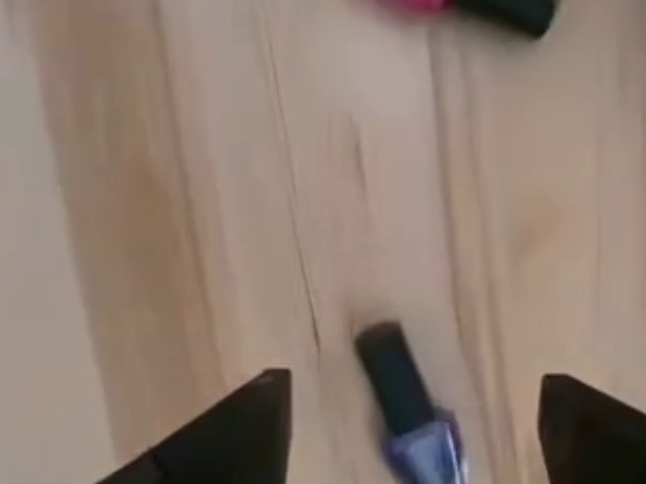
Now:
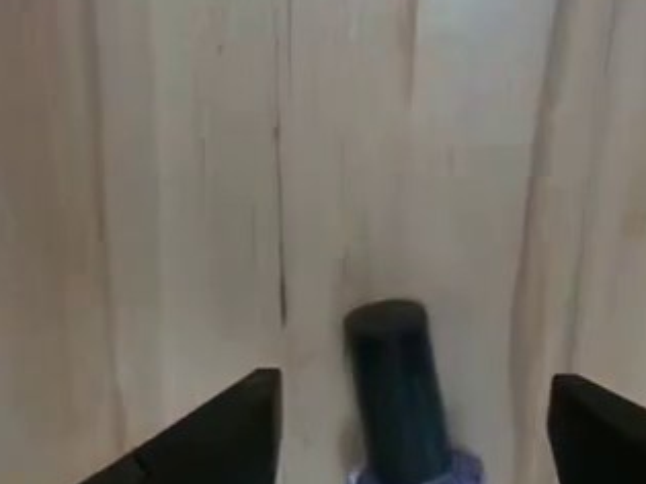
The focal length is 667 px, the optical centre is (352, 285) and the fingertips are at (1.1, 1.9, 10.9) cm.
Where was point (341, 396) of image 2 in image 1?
[361, 388]
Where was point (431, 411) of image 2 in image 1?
[415, 383]
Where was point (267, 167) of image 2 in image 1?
[294, 257]
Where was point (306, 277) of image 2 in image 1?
[327, 318]
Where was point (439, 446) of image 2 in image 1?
[426, 407]
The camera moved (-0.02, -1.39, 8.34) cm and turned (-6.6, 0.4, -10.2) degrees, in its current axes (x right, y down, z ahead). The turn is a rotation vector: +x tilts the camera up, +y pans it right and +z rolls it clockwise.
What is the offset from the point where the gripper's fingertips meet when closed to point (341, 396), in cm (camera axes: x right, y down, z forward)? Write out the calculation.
Same point in image 1: (361, 388)
Lens distortion: small
Corrected for the turn = (361, 388) rotated by (6.6, -0.4, 10.2) degrees = (345, 310)
Disparity in y = 310 - 396 = -86 px
Pixels from centre = 310 - 285 = 25 px
Depth = (focal length * move down - pixels from centre * move ahead) / disparity = (667 * (-1.39) - 25 * 8.34) / (-86) = (-927.13 - 208.5) / (-86) = -1135.63 / (-86) = 13.2 cm
Right of the camera = (x - centre x) * depth / focal length = (341 - 352) * 13.2 / 667 = -0.2 cm
Down from the camera = (y - centre y) * depth / focal length = (396 - 285) * 13.2 / 667 = 2.2 cm
Offset = (right, down, depth) - fingertips = (-0.2, 2.2, 13.2) - (1.1, 1.9, 10.9) = (-1.3, 0.3, 2.3) cm
Would closing now pinch that exact spot? no
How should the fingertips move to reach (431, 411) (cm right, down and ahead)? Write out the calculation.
Same point in image 1: (415, 383)
Lens distortion: small
Corrected for the turn = (415, 383) rotated by (6.6, -0.4, 10.2) degrees = (398, 315)
Disparity in y = 315 - 411 = -96 px
Pixels from centre = 315 - 285 = 30 px
Depth = (focal length * move down - pixels from centre * move ahead) / disparity = (667 * (-1.39) - 30 * 8.34) / (-96) = (-927.13 - 250.2) / (-96) = -1177.33 / (-96) = 12.3 cm
Right of the camera = (x - centre x) * depth / focal length = (431 - 352) * 12.3 / 667 = 1.5 cm
Down from the camera = (y - centre y) * depth / focal length = (411 - 285) * 12.3 / 667 = 2.3 cm
Offset = (right, down, depth) - fingertips = (1.5, 2.3, 12.3) - (1.1, 1.9, 10.9) = (0.4, 0.4, 1.4) cm
Would closing now pinch that exact spot? maybe
